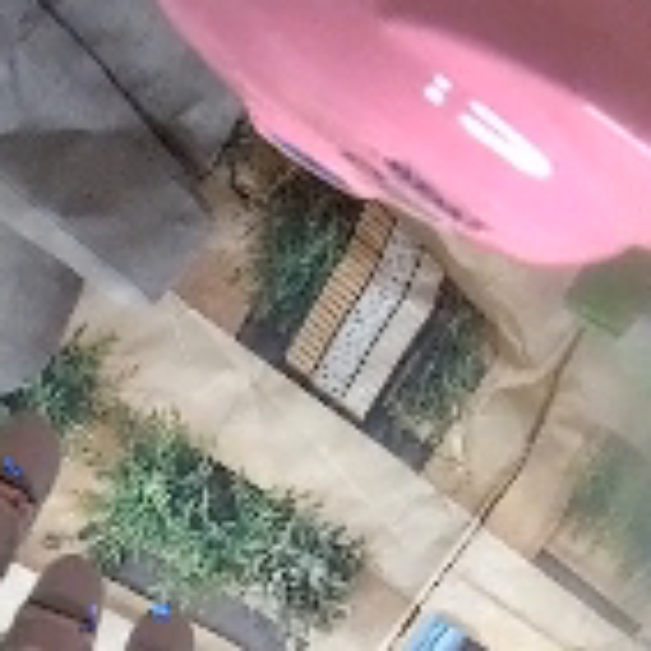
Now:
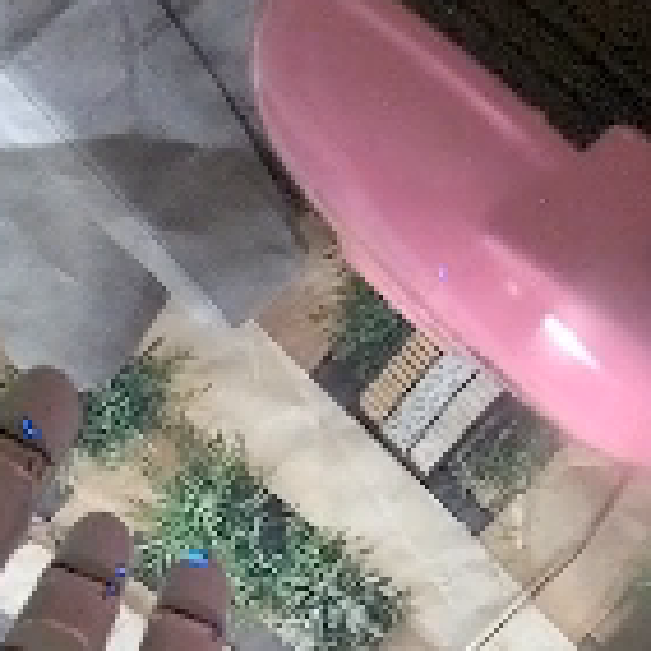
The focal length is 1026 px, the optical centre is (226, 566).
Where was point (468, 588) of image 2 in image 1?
[420, 524]
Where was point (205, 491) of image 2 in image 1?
[150, 472]
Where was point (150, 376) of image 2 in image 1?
[78, 364]
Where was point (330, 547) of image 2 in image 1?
[281, 506]
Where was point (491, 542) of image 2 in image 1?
[435, 475]
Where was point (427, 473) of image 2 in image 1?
[363, 417]
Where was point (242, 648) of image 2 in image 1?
[211, 623]
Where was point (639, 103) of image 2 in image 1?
out of view
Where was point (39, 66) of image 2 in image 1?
out of view
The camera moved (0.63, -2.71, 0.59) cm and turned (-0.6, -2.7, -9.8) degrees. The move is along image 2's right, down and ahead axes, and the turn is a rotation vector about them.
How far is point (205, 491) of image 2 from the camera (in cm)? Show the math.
Same point in image 1: (150, 472)
Lens distortion: small, but non-square pixels can throw off triangulation
Estimated depth ≈ 72.8 cm
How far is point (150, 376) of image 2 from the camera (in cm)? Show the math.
Same point in image 1: (78, 364)
Lens distortion: small, but non-square pixels can throw off triangulation
Estimated depth ≈ 66.9 cm
